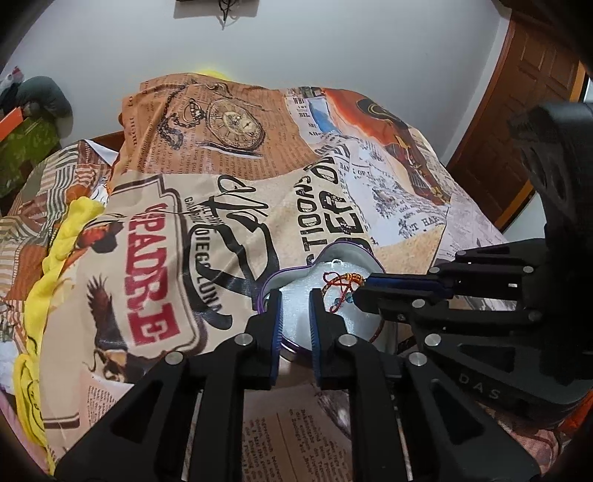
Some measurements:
How far away does the spot at pixel (485, 242) sit from the point where this was shot? Use a full sentence.
=> From the lens, the spot at pixel (485, 242) is about 25.5 cm away.
In three-dimensional space, how far apart are the spot at pixel (485, 242) and the spot at pixel (113, 197)? Use a full sentence.
=> The segment joining the spot at pixel (485, 242) and the spot at pixel (113, 197) has a length of 56.3 cm.
I need the actual distance from the spot at pixel (398, 187) to the spot at pixel (377, 286), not the on-screen one. Use a full sentence.
=> The distance from the spot at pixel (398, 187) to the spot at pixel (377, 286) is 25.6 cm.
In terms of distance from the camera, does the spot at pixel (235, 377) exceed the spot at pixel (113, 197)? Yes or no?
=> no
what is distance of the spot at pixel (122, 249) to the camera
Use a full sentence.
=> The camera sees the spot at pixel (122, 249) at a depth of 15.0 cm.
Depth to the spot at pixel (398, 187), please. Use a full sentence.
=> The camera sees the spot at pixel (398, 187) at a depth of 33.5 cm.
In three-dimensional space, how far apart are the spot at pixel (235, 377) and the spot at pixel (215, 291)? Use a full sentence.
=> The Euclidean distance from the spot at pixel (235, 377) to the spot at pixel (215, 291) measures 11.6 cm.
how far behind the spot at pixel (377, 286), depth-wise, is the spot at pixel (215, 291)? Use a full sentence.
=> Depth-wise, the spot at pixel (215, 291) exceeds the spot at pixel (377, 286) by 3.3 cm.
